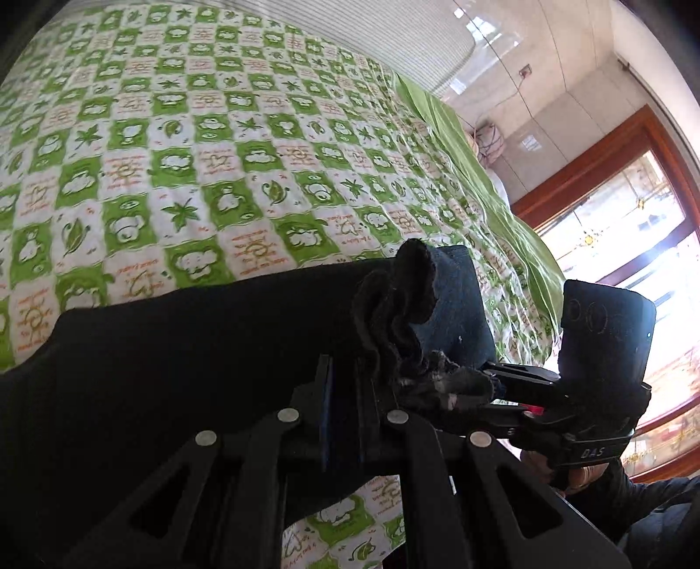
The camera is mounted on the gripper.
**Which is nearer to us in this shot, the surface at (176, 455) or the surface at (312, 272)? Return JSON.**
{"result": "surface at (176, 455)"}

**Which of the surface at (373, 440) and the surface at (266, 286) is at the greater distance from the camera? Return JSON.**
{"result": "surface at (266, 286)"}

**Quick one: how much further out is the surface at (127, 379) than the surface at (186, 451)? (Unit: centimetres) A rough figure will do. Return JSON.**
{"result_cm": 3}

